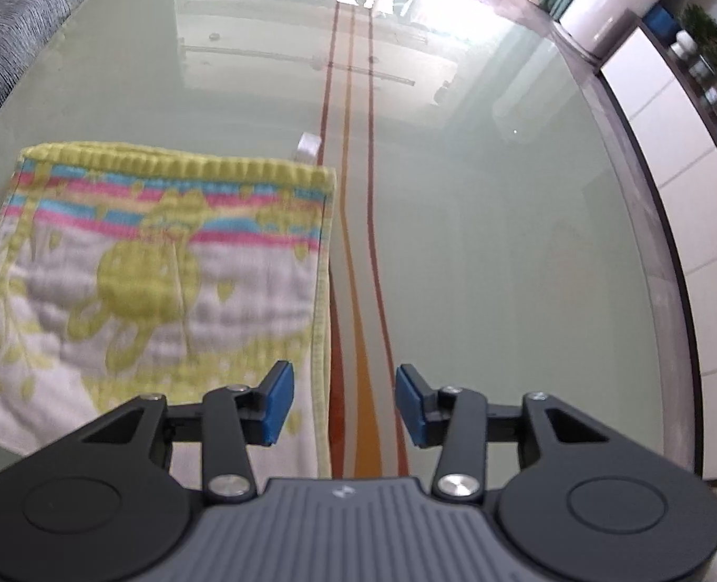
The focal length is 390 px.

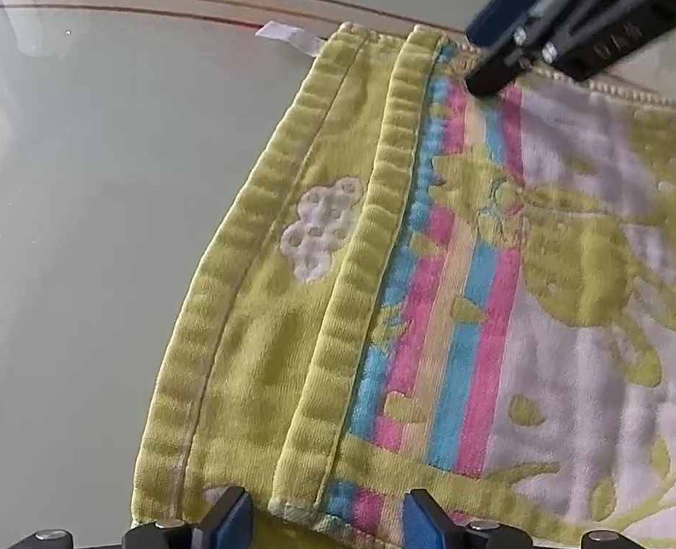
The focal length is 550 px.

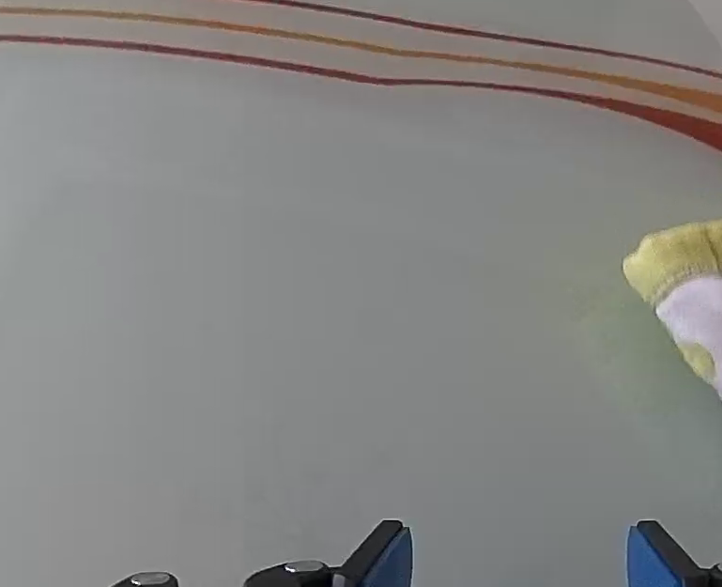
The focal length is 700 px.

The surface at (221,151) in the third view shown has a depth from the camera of 9.4 inches.
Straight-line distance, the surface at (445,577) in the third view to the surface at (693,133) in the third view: 7.8 inches.
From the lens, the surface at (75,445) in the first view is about 2.3 inches away.
